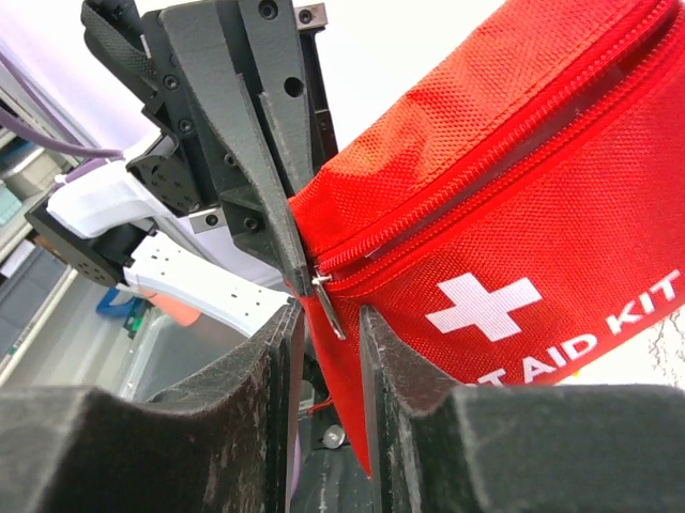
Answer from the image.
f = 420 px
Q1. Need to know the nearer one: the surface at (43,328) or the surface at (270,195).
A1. surface at (270,195)

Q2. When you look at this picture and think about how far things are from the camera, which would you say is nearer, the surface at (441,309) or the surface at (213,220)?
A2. surface at (441,309)

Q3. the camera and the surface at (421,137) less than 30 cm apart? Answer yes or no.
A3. Yes.

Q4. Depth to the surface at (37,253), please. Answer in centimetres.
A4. 201.4

